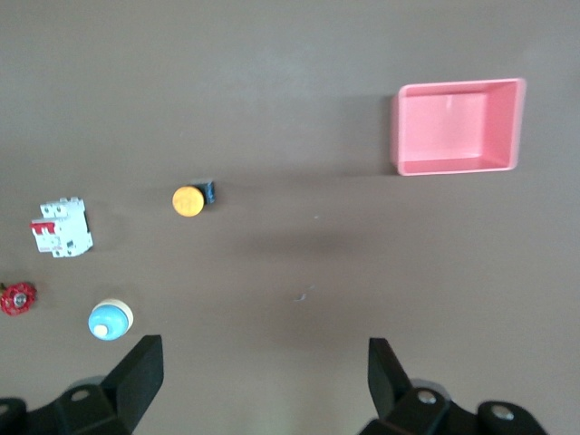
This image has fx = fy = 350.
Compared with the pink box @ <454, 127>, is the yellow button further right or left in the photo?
left
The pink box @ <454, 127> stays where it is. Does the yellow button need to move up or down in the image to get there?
up
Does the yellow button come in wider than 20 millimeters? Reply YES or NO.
YES
